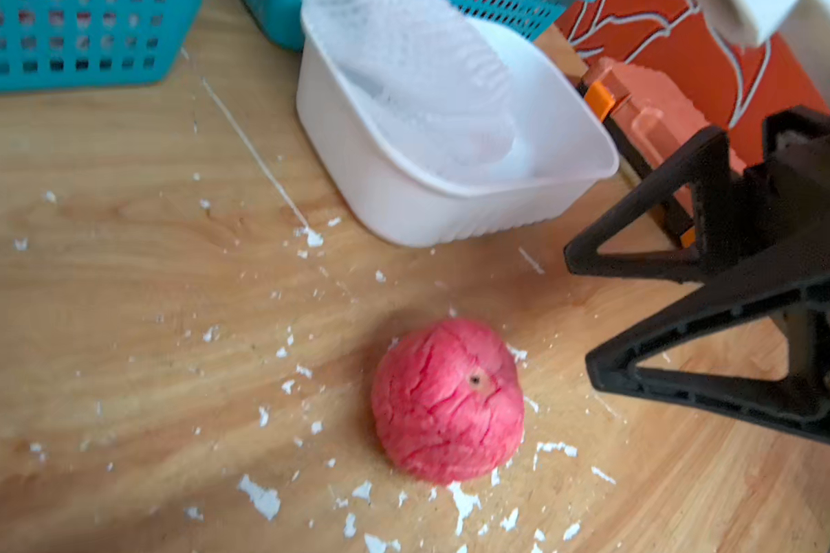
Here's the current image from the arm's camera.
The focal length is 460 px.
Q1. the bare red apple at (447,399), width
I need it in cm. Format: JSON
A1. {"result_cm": 6.6}

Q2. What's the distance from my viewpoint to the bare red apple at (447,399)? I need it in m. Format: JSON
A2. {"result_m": 0.187}

